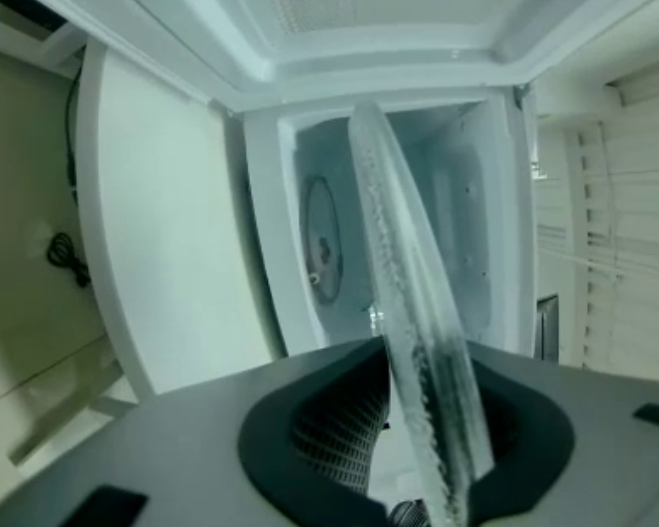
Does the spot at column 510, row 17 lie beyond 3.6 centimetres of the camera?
Yes.
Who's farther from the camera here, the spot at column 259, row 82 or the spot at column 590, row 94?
The spot at column 590, row 94.
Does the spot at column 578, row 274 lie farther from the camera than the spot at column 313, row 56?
Yes.
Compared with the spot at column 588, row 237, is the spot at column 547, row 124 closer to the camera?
Yes.
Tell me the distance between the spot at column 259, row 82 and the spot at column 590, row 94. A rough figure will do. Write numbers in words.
Two hundred twenty-five centimetres.
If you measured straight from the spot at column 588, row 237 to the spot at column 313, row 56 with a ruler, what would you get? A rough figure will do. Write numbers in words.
Two hundred ninety-three centimetres.
